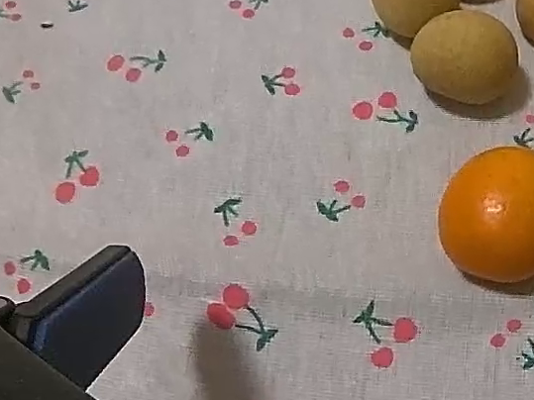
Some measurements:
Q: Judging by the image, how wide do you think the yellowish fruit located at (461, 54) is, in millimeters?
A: 31
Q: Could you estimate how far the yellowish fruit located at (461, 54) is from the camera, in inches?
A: 8.1
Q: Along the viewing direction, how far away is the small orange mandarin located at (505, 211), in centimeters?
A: 17.1
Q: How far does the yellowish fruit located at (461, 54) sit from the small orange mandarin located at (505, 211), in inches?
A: 2.1
